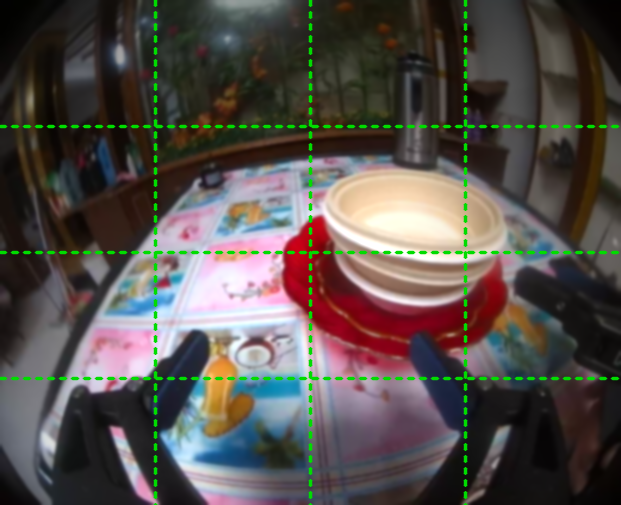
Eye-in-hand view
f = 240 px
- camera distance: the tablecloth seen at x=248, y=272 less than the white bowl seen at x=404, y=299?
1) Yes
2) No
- 2)
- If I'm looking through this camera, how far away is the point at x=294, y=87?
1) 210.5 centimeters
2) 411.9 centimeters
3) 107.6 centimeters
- 3)
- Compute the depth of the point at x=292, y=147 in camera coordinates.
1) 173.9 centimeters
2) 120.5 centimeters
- 2)
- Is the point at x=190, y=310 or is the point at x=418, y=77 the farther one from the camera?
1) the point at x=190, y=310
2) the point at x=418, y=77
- 2)
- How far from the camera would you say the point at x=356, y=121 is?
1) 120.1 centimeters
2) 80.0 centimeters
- 1)
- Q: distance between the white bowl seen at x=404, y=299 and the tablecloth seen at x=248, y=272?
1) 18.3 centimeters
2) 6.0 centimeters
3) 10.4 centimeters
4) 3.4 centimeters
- 1)
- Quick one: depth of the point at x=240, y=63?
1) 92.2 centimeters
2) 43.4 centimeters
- 1)
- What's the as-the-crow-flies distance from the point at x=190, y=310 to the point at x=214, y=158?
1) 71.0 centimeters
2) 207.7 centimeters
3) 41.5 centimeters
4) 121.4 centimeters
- 4)
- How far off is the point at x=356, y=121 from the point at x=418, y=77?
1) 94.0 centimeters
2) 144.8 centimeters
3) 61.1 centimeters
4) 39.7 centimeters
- 1)
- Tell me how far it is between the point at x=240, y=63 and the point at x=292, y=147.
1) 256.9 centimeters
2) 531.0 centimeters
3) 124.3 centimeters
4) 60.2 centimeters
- 4)
